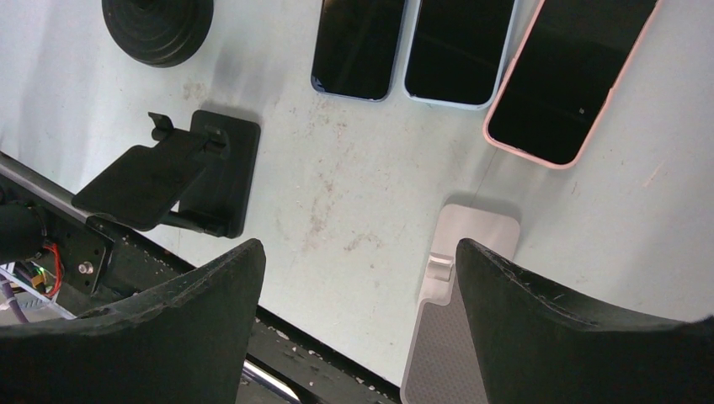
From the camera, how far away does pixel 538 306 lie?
80 millimetres

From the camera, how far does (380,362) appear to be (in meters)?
0.34

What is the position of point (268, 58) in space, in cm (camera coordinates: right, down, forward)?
(-8.4, -13.1, 32.9)

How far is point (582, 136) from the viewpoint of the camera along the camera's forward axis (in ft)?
0.88

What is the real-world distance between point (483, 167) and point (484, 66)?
0.08 m

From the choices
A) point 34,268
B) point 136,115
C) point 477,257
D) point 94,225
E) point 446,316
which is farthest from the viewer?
point 34,268

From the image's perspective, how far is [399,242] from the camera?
32.3 centimetres

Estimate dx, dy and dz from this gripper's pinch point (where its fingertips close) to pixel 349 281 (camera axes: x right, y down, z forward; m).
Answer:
(-0.010, 0.056, 0.189)

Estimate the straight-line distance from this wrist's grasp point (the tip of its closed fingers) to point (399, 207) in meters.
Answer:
0.17

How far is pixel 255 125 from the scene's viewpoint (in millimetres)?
335

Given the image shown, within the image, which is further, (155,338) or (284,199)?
(284,199)

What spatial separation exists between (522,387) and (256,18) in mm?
347

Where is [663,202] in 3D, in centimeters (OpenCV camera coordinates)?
(23.1, 0.0, 27.3)

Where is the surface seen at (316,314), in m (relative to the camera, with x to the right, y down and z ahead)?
(-0.043, 0.108, 0.351)

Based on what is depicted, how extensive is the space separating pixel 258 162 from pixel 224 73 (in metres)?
0.09

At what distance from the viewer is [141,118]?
367mm

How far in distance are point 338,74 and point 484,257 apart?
0.24 metres

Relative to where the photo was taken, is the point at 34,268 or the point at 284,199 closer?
the point at 284,199

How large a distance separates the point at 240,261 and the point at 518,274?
0.286ft

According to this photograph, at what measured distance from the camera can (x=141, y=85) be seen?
1.187ft

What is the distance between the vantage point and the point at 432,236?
31.6 centimetres

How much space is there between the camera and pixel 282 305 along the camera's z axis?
0.36m

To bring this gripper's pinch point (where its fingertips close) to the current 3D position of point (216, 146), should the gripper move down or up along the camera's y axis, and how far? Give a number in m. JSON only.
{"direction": "up", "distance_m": 0.063}

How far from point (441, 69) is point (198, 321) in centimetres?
26.0

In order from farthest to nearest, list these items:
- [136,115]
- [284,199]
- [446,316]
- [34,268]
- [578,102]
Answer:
[34,268] > [136,115] > [284,199] > [578,102] > [446,316]

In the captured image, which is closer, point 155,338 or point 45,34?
point 155,338

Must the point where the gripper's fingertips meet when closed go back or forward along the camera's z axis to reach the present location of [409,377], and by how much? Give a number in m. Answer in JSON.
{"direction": "forward", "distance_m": 0.068}
